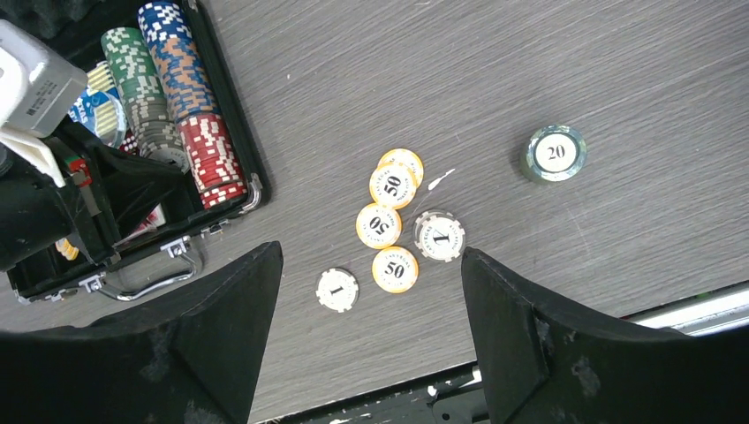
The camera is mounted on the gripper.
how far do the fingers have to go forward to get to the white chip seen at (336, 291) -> 8.0 cm
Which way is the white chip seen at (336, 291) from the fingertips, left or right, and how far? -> 3.3 cm to the left
